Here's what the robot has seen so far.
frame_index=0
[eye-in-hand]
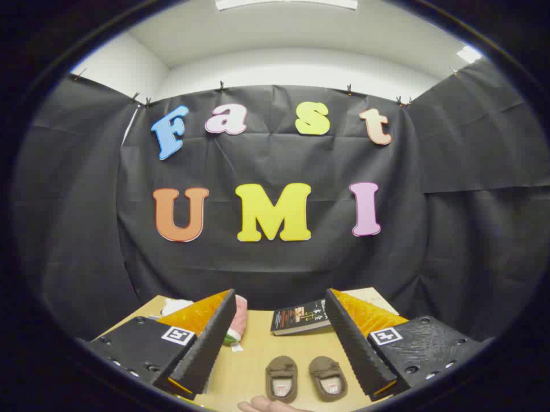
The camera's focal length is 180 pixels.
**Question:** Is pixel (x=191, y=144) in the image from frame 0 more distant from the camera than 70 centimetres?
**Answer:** Yes.

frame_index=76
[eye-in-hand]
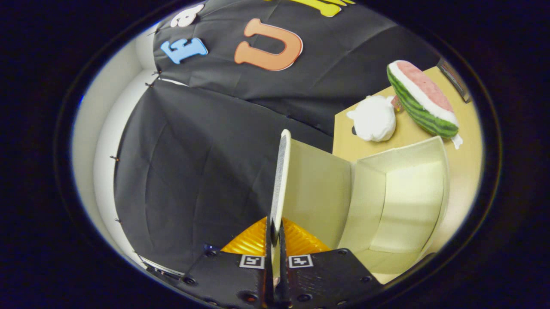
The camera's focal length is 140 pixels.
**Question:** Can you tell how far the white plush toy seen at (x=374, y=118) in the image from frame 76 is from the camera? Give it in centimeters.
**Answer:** Around 32.8 centimetres.

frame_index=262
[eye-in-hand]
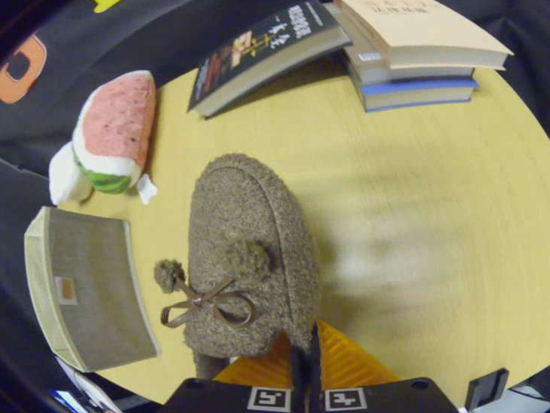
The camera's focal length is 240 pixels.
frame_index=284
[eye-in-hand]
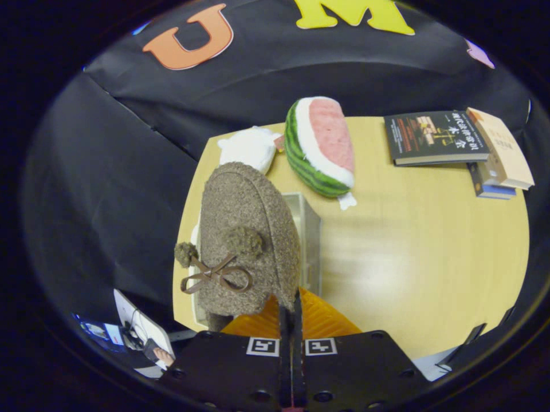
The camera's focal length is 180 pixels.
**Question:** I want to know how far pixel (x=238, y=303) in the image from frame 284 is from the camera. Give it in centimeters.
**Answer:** Around 9.9 centimetres.

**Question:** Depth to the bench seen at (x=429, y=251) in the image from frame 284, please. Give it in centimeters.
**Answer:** Around 27.3 centimetres.

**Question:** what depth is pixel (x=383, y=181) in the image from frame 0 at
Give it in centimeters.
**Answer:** Around 84.3 centimetres.

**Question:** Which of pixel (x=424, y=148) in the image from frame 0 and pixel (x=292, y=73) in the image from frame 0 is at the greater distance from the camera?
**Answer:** Pixel (x=292, y=73) in the image from frame 0.

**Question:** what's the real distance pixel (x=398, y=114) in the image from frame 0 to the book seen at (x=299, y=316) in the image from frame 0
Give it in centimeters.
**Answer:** Around 141.6 centimetres.

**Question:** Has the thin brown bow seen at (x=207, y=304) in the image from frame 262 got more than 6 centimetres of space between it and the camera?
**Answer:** Yes.

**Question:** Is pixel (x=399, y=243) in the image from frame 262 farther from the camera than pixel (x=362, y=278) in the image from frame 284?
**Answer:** No.

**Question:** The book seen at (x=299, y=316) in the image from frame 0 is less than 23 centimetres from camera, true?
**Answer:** No.

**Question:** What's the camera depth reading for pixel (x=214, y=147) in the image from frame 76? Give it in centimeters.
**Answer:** Around 74.0 centimetres.

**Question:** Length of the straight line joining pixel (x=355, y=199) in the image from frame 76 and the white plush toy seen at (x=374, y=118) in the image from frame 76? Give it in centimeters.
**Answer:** Around 28.1 centimetres.

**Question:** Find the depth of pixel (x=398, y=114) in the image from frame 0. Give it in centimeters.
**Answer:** Around 87.1 centimetres.

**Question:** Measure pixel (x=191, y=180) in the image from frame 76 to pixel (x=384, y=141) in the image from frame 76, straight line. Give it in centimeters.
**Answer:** Around 93.0 centimetres.

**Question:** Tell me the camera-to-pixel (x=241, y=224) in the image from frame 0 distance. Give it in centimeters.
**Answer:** Around 85.6 centimetres.

